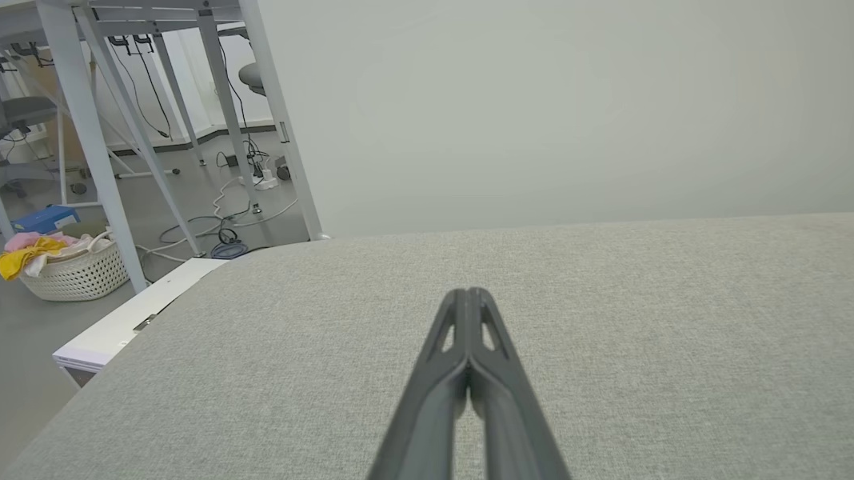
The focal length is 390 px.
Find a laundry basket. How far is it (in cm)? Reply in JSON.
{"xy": [84, 277], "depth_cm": 106.8}
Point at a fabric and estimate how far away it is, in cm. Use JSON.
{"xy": [737, 345], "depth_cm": 26.1}
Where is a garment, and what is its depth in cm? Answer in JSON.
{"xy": [52, 245], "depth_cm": 111.6}
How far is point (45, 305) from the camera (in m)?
1.162
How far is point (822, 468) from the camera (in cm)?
19.1
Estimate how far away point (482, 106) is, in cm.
60.3
